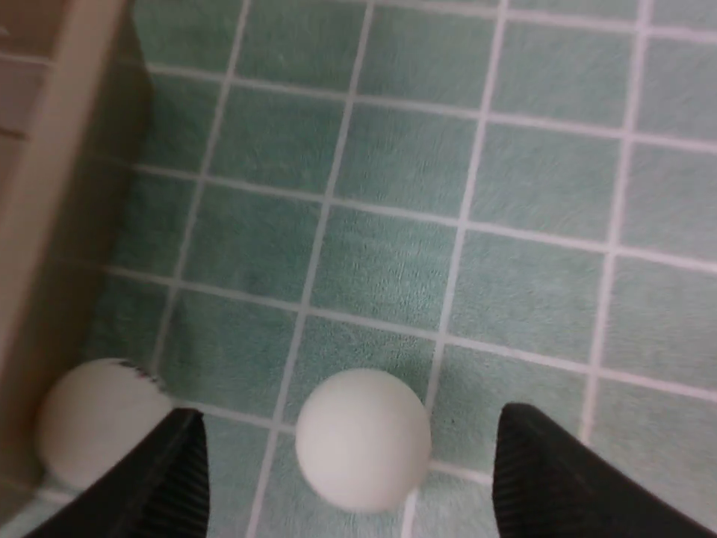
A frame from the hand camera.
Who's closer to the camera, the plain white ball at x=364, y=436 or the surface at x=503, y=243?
the plain white ball at x=364, y=436

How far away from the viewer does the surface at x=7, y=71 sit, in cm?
about 25.9cm

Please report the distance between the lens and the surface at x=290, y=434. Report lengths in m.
about 0.218m

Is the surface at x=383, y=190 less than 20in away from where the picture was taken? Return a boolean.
true

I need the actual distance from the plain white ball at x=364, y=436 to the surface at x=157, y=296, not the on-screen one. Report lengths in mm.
about 97mm

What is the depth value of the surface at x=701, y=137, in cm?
about 22.8cm

